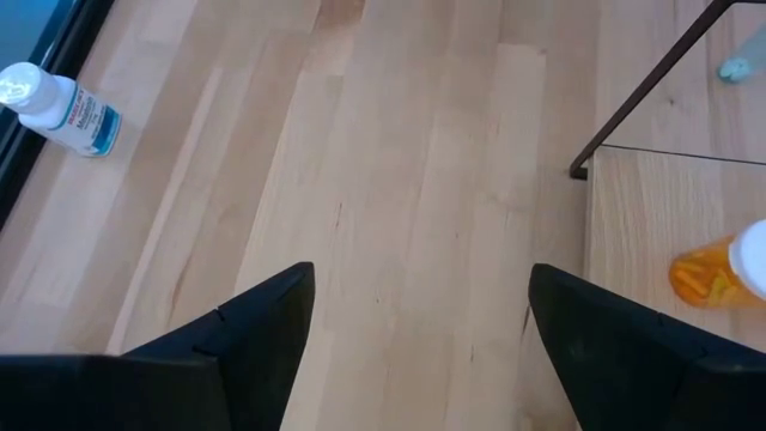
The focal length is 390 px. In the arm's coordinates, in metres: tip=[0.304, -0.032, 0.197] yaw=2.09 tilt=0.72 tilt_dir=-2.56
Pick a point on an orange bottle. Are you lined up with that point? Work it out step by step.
Orange bottle: pixel (719, 271)
Where the gripper would land if lowered straight down: (416, 339)
Error right in the picture ≈ 0.170 m
Error up in the picture ≈ 0.028 m
Picture right, in the arm's axes = (cos(yaw), sin(yaw)) = (cos(2.09), sin(2.09)) = (-0.496, 0.868)
Picture up, in the arm's axes = (-sin(yaw), cos(yaw)) = (-0.868, -0.496)
Move = error right × picture right + error up × picture up = 0.170 × (-0.496, 0.868) + 0.028 × (-0.868, -0.496) = (-0.109, 0.134) m
Goal = tip + move = (0.304, -0.032) + (-0.109, 0.134) = (0.195, 0.102) m
Length of the move = √((-0.109)² + 0.134²) = 0.173 m
Lined up (within 0.02 m)? 0.173 ≥ 0.02, so no
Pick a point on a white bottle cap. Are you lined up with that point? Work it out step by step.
White bottle cap: pixel (28, 83)
Where the gripper would land if lowered straight down: (416, 339)
Error right in the picture ≈ -0.306 m
Error up in the picture ≈ 0.194 m
Picture right, in the arm's axes = (cos(yaw), sin(yaw)) = (cos(2.09), sin(2.09)) = (-0.496, 0.868)
Picture up, in the arm's axes = (-sin(yaw), cos(yaw)) = (-0.868, -0.496)
Move = error right × picture right + error up × picture up = -0.306 × (-0.496, 0.868) + 0.194 × (-0.868, -0.496) = (-0.017, -0.362) m
Goal = tip + move = (0.304, -0.032) + (-0.017, -0.362) = (0.287, -0.394) m
Length of the move = √((-0.017)² + (-0.362)²) = 0.362 m
Lined up (within 0.02 m)? 0.362 ≥ 0.02, so no
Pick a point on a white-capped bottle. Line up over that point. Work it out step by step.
White-capped bottle: pixel (60, 109)
Where the gripper would land if lowered straight down: (416, 339)
Error right in the picture ≈ -0.297 m
Error up in the picture ≈ 0.186 m
Picture right, in the arm's axes = (cos(yaw), sin(yaw)) = (cos(2.09), sin(2.09)) = (-0.496, 0.868)
Picture up, in the arm's axes = (-sin(yaw), cos(yaw)) = (-0.868, -0.496)
Move = error right × picture right + error up × picture up = -0.297 × (-0.496, 0.868) + 0.186 × (-0.868, -0.496) = (-0.014, -0.350) m
Goal = tip + move = (0.304, -0.032) + (-0.014, -0.350) = (0.290, -0.382) m
Length of the move = √((-0.014)² + (-0.350)²) = 0.350 m
Lined up before the move (within 0.02 m)? 0.350 ≥ 0.02, so no
